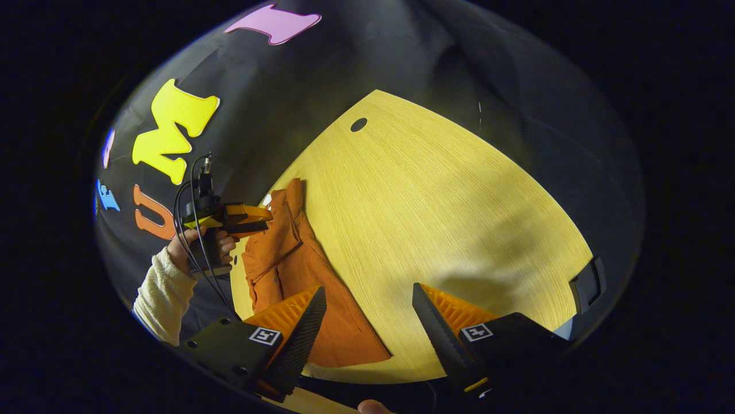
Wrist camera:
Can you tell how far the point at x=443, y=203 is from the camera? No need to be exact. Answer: 0.24m.
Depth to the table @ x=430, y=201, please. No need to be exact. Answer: 0.25m.
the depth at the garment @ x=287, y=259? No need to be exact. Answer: 0.41m.
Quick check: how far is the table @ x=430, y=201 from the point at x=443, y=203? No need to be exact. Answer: 0.02m.
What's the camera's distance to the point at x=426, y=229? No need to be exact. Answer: 0.24m.
